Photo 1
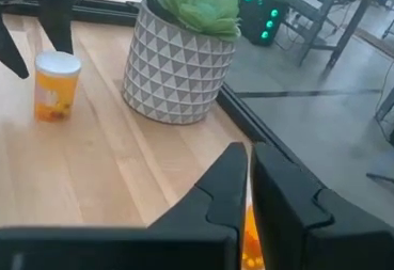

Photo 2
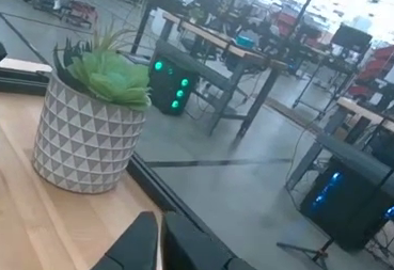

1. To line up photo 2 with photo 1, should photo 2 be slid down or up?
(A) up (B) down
A
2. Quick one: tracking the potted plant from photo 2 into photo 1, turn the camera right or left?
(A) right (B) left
A
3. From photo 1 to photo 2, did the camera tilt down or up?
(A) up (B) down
A
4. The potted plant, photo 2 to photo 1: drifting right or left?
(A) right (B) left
A
